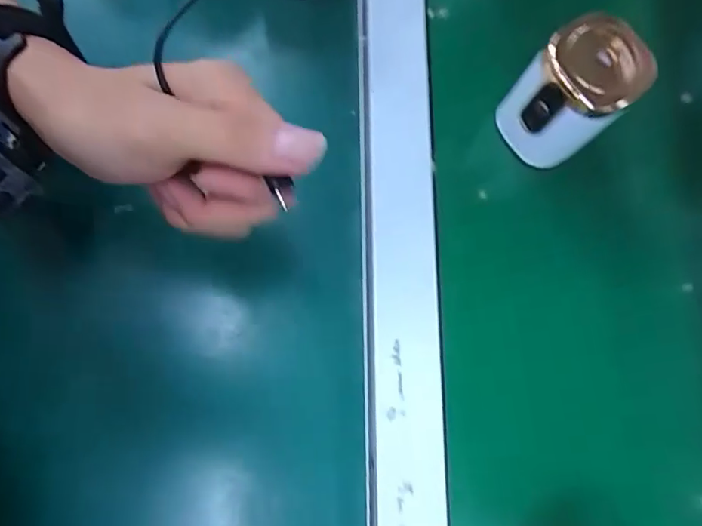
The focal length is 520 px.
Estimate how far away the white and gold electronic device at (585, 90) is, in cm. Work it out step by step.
Endpoints: (507, 146), (635, 31)
Real size ~ 10.2 cm
Apparent size = sqrt((635 - 507)**2 + (146 - 31)**2) = 172 px
Depth = focal length * real size / apparent size = 520 * 10.2 / 172 = 30.8 cm
